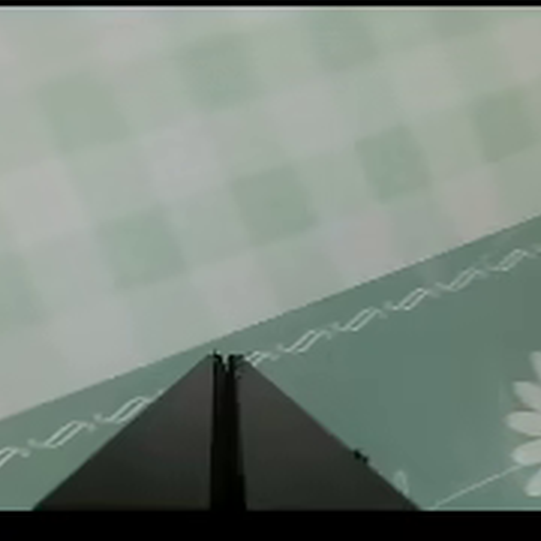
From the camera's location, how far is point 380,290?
0.415m

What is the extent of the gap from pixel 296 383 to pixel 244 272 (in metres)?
0.067

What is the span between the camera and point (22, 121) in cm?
36.1

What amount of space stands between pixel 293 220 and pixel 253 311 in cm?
5.5

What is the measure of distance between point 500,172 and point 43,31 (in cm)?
27.4

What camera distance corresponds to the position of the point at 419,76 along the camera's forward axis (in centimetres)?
43.0

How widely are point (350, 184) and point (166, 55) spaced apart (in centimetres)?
12.4

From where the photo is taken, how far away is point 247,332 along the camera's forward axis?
391 millimetres

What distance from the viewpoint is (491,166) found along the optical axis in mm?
441

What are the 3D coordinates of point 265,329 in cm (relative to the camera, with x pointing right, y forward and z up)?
(-0.3, 39.4, -3.2)

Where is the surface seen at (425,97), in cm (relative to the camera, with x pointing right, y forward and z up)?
(9.1, 43.1, 10.2)

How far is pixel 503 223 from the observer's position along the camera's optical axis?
1.447ft

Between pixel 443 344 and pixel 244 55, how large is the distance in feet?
0.654

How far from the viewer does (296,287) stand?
1.313ft

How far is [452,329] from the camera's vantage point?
16.78 inches

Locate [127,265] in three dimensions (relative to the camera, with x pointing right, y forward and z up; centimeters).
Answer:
(-7.4, 37.4, 0.2)

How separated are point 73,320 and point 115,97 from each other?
118mm

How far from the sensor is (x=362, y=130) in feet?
1.370
